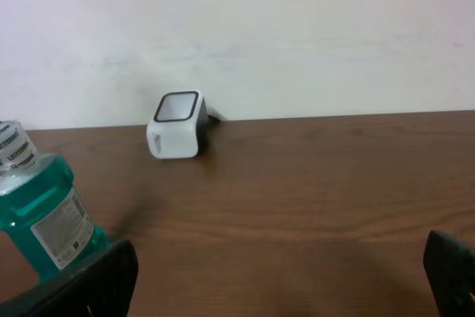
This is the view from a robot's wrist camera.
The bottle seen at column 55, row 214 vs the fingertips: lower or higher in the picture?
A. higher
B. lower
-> A
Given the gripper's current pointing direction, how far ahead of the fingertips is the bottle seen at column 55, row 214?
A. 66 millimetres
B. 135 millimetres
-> B
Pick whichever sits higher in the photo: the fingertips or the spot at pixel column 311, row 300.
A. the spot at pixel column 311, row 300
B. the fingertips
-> B
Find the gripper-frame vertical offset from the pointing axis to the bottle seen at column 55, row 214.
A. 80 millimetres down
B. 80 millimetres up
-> A
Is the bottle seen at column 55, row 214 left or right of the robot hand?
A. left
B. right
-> A
